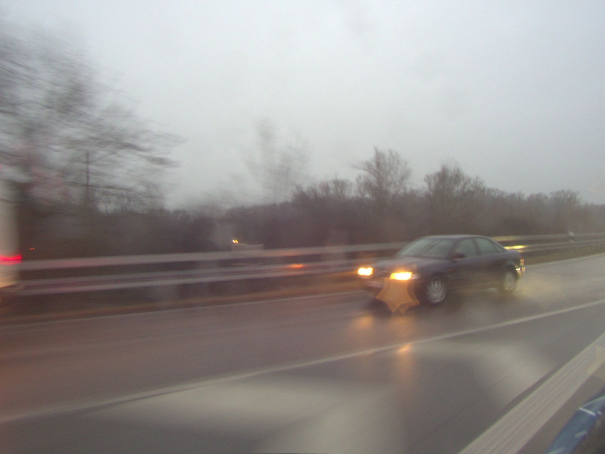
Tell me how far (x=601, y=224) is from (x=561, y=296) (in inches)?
2432

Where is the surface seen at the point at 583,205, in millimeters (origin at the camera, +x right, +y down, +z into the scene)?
(43090, -3233, 59245)

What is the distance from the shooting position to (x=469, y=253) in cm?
812

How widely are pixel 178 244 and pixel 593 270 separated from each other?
14210 millimetres

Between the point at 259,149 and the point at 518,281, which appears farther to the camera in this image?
the point at 259,149

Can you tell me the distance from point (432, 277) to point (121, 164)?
10.9m

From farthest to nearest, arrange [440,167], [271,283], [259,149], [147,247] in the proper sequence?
[440,167]
[259,149]
[271,283]
[147,247]

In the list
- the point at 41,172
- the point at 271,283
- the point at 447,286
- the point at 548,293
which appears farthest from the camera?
the point at 41,172

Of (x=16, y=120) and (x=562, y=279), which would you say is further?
(x=16, y=120)

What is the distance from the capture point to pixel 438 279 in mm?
7681

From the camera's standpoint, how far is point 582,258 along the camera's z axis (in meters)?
18.3

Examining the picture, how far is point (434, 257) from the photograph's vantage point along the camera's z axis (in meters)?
8.12

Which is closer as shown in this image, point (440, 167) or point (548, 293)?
point (548, 293)

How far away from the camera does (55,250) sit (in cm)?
1178

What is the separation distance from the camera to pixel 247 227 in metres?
14.4

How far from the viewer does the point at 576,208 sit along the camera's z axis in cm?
6002

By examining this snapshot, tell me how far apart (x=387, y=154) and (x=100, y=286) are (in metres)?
67.9

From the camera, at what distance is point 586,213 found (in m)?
60.4

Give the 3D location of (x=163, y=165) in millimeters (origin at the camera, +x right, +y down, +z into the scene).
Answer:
(-5860, -2462, 15528)

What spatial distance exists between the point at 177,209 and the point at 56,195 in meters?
7.17

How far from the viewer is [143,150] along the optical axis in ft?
52.8

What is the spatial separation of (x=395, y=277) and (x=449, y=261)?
3.71 ft

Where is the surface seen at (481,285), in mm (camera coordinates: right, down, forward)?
(3876, 1212, 8309)
